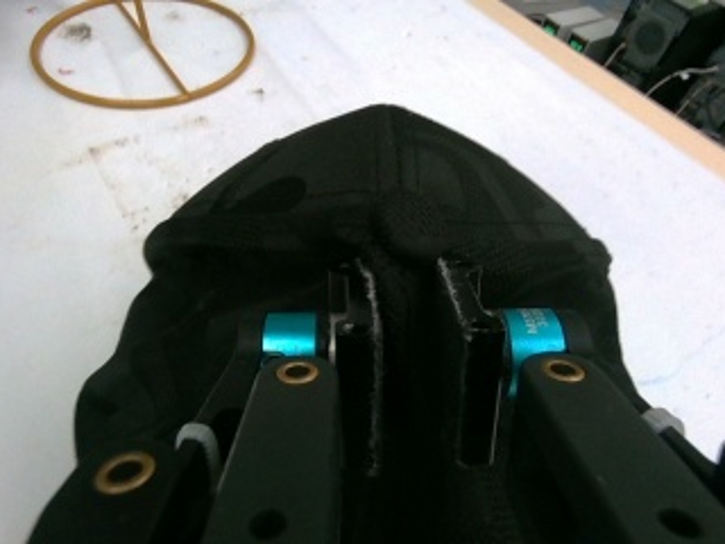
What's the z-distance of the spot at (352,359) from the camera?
About 3.3 inches
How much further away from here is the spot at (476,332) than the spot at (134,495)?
About 1.1 inches
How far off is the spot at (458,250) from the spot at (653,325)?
About 7.9 inches
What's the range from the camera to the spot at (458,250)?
About 4.4 inches
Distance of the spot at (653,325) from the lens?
About 10.3 inches
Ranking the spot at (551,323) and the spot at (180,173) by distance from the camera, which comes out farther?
The spot at (180,173)
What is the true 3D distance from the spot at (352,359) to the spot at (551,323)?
About 1.3 inches
